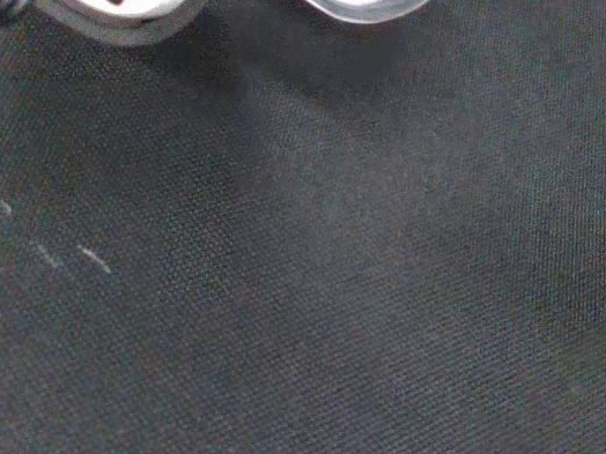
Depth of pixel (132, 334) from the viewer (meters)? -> It's 0.100 m away.
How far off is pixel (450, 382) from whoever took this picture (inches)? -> 4.3 in.
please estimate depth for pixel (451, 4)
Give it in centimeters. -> Somewhere near 13.9 cm.
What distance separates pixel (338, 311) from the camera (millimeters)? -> It's 108 mm away.
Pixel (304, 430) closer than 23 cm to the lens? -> yes
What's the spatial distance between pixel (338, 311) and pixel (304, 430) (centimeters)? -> That's roughly 1.8 cm.
